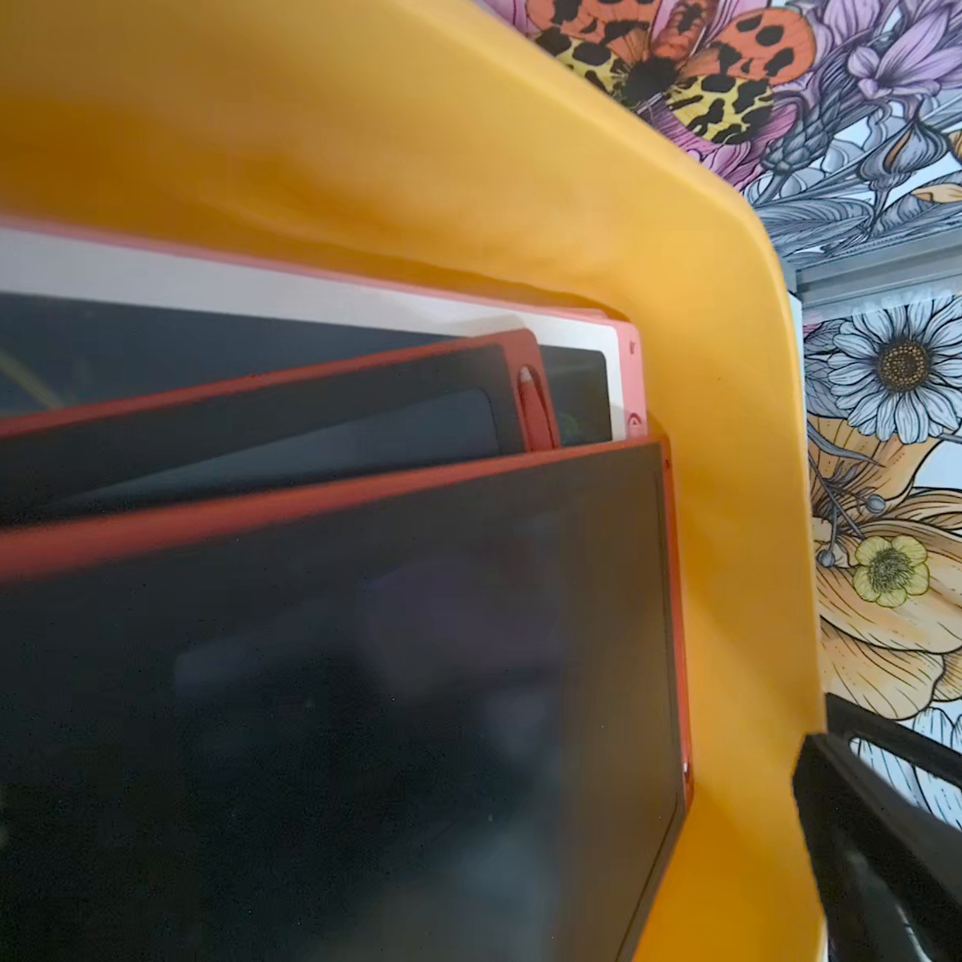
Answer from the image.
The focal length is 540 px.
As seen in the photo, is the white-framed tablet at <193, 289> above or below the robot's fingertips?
above

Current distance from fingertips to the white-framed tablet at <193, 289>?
4.1 in

